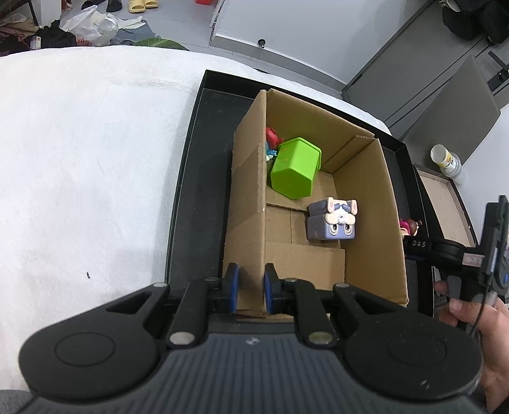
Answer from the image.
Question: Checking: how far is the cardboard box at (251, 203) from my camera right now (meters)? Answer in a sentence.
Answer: From the lens, the cardboard box at (251, 203) is about 0.173 m away.

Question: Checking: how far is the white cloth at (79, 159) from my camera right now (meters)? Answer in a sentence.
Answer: From the lens, the white cloth at (79, 159) is about 0.212 m away.

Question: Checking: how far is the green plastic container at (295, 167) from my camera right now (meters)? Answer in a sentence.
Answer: From the lens, the green plastic container at (295, 167) is about 0.240 m away.

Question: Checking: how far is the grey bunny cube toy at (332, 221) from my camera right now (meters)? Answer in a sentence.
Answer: From the lens, the grey bunny cube toy at (332, 221) is about 0.244 m away.

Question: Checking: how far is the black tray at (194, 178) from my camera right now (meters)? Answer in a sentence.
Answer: From the lens, the black tray at (194, 178) is about 0.254 m away.

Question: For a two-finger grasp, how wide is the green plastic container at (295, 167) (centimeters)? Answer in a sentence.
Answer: The green plastic container at (295, 167) is roughly 4.8 cm across.

